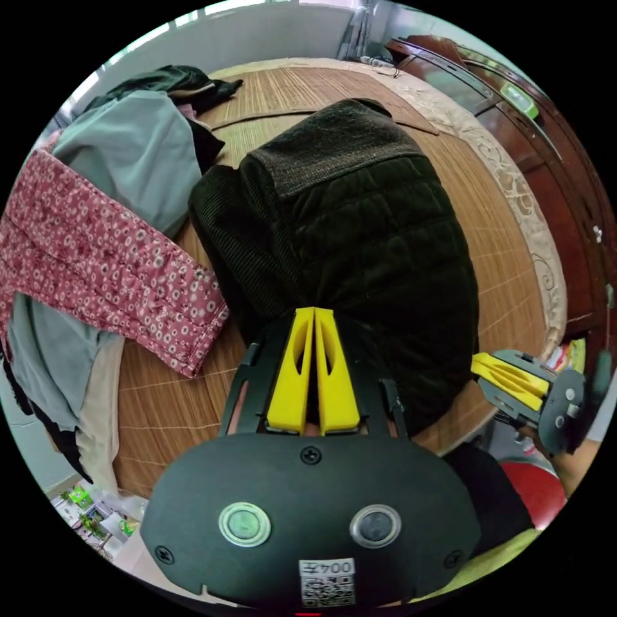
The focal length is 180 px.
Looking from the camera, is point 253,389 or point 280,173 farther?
point 280,173

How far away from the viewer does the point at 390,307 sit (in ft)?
0.476

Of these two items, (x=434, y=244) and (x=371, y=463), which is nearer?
(x=371, y=463)

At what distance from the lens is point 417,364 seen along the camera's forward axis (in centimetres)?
14.8

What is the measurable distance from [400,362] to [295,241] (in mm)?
141

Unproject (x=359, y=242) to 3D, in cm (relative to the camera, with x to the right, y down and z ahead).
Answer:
(4.2, -6.2, 14.6)

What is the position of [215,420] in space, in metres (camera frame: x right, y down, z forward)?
(-0.115, 0.128, 0.180)

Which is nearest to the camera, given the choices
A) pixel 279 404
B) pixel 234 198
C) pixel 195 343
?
pixel 279 404

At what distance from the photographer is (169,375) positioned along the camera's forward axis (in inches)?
7.12

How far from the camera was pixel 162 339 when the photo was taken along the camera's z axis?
0.515 ft

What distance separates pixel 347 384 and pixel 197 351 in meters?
0.169

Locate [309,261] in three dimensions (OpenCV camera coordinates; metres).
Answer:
(-0.001, -0.045, 0.151)

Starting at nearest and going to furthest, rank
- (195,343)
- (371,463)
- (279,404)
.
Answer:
(371,463)
(279,404)
(195,343)

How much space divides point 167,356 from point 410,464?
9.03 inches

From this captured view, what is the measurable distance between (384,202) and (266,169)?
0.403 feet

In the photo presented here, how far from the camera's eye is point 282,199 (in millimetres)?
150

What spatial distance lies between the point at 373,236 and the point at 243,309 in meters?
0.130

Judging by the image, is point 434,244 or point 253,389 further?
point 434,244

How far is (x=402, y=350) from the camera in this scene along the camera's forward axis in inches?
5.84

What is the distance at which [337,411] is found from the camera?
64 millimetres

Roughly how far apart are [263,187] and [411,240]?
5.81 inches

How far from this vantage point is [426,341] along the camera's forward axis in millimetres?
148

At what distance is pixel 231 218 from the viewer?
140 millimetres
